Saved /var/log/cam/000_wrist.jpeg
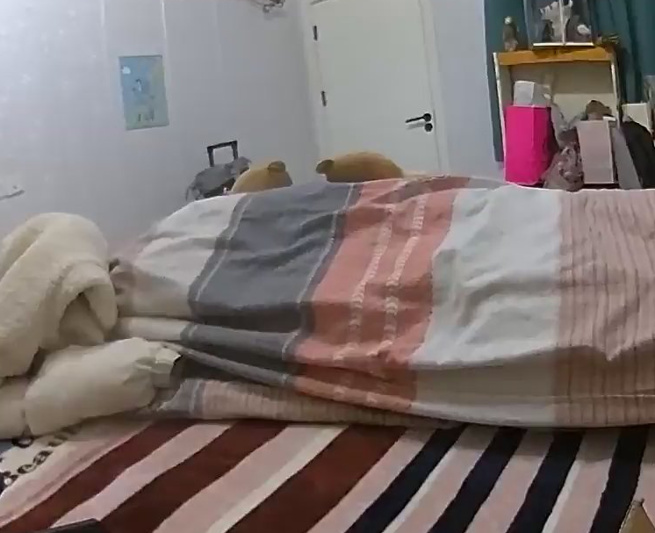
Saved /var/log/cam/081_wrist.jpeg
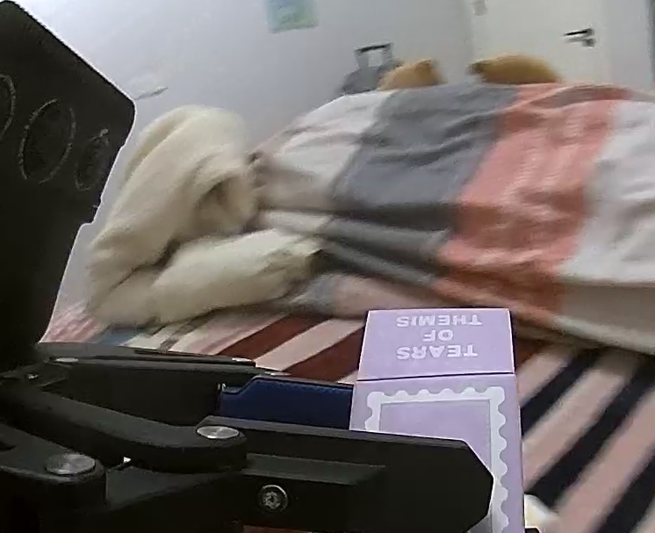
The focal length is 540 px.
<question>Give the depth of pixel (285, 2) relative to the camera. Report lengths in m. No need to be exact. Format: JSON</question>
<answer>{"value_m": 2.5}</answer>
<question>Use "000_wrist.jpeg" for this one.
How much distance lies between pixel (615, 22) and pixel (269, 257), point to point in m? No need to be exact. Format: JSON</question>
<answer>{"value_m": 2.5}</answer>
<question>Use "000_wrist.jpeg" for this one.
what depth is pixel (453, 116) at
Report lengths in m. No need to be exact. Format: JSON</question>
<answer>{"value_m": 3.1}</answer>
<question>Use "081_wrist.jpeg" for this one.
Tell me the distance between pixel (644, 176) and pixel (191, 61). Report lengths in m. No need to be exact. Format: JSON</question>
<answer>{"value_m": 2.2}</answer>
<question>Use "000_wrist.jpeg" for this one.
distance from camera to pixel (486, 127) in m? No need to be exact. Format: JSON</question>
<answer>{"value_m": 3.0}</answer>
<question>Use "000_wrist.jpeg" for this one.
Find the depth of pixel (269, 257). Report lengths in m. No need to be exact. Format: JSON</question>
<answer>{"value_m": 0.8}</answer>
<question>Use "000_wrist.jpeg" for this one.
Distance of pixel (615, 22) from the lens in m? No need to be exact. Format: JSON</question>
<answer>{"value_m": 2.3}</answer>
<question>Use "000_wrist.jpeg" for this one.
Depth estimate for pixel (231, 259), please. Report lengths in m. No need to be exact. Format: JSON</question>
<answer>{"value_m": 0.8}</answer>
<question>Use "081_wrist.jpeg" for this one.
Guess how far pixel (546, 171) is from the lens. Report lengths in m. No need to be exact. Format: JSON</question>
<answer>{"value_m": 0.6}</answer>
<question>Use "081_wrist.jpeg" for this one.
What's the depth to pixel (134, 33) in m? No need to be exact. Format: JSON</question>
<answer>{"value_m": 2.1}</answer>
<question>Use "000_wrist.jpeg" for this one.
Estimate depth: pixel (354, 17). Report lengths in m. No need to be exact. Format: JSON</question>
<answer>{"value_m": 3.3}</answer>
